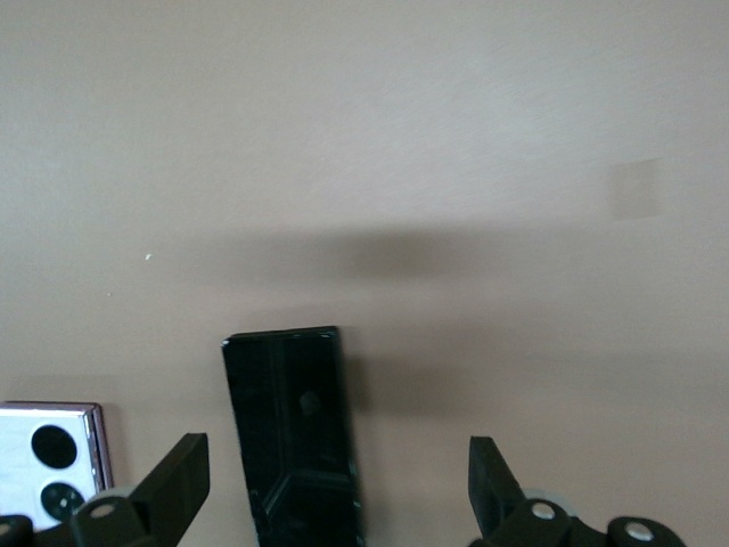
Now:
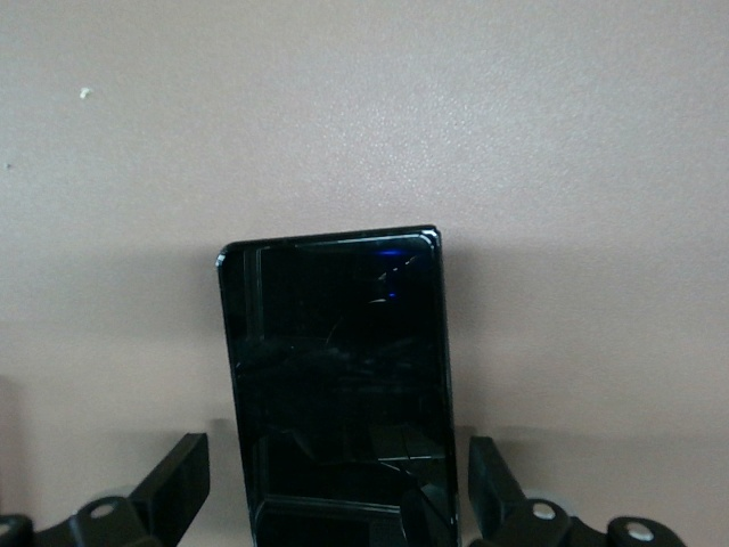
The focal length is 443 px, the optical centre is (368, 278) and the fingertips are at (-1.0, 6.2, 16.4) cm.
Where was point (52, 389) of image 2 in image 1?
[138, 410]
